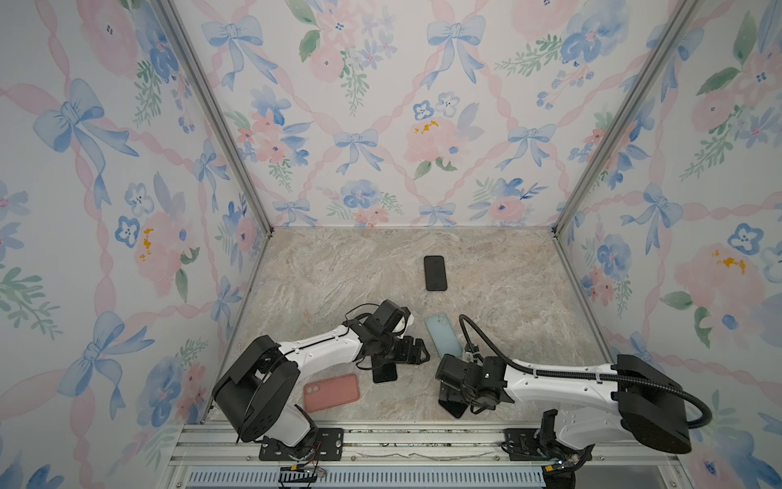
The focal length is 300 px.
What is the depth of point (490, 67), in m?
0.83
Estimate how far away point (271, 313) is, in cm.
99.5
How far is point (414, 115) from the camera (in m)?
0.92
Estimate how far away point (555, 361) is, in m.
0.90
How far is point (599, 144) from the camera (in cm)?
98.0
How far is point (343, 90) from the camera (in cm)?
86.4
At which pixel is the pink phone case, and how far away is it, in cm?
(341, 389), 85.4 cm
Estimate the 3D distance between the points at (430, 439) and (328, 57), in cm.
102.6
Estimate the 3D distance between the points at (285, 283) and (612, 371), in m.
0.94
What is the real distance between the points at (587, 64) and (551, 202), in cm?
47.9
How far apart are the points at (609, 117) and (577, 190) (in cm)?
25.7
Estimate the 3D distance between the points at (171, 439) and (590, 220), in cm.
141.6
